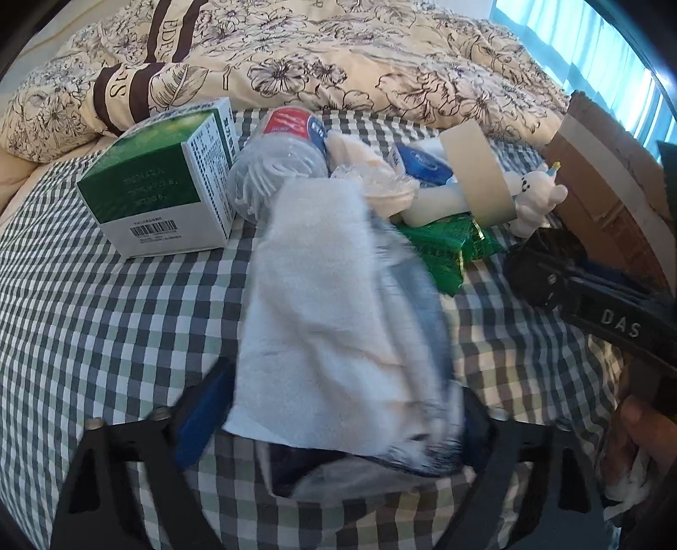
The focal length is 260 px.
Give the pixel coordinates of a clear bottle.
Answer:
(279, 161)

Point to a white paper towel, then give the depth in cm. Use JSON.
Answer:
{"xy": [322, 305], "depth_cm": 7.7}

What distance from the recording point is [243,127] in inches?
9.55

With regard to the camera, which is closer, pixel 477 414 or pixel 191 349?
pixel 477 414

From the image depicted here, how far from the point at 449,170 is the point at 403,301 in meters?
0.148

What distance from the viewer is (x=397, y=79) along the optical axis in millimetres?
237

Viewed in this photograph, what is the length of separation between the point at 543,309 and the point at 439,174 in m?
0.128

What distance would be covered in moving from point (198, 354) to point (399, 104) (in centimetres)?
33.4

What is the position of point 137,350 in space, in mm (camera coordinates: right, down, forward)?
(-106, 33, 114)

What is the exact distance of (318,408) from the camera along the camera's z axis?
0.070 metres

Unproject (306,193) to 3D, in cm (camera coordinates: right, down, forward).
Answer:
(-0.9, -3.9, 9.9)

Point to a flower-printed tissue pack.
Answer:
(417, 296)

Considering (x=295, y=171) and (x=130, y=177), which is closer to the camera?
(x=130, y=177)

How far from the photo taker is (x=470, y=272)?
0.512 feet

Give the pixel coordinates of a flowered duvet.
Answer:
(339, 64)

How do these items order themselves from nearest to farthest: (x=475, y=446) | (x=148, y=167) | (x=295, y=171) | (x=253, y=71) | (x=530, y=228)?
(x=475, y=446)
(x=148, y=167)
(x=295, y=171)
(x=530, y=228)
(x=253, y=71)

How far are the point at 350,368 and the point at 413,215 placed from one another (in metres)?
0.117

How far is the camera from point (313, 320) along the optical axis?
76mm

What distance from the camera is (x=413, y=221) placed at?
15.3 centimetres

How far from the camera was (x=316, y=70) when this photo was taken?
0.752 feet

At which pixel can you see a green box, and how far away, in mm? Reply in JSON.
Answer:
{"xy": [157, 199], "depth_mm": 113}

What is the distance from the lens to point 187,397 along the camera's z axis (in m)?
0.075
